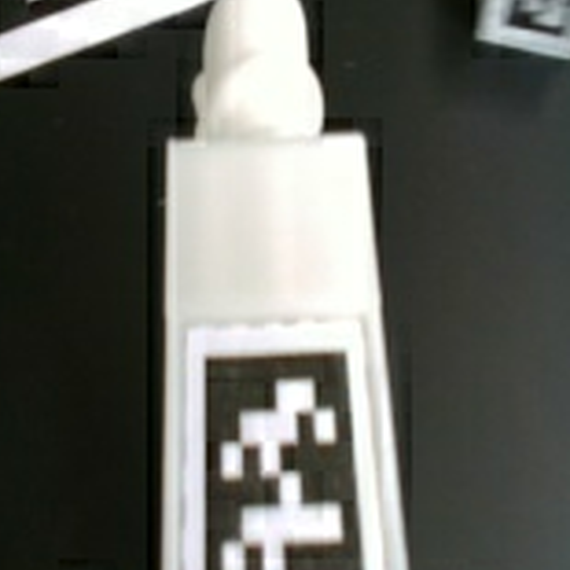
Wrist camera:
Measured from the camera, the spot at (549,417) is 17 centimeters away.
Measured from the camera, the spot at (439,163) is 19 centimeters away.
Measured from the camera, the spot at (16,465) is 16 centimeters away.
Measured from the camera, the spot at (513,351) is 17 centimeters away.
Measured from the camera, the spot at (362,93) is 19 centimeters away.
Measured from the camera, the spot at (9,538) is 15 centimeters away.
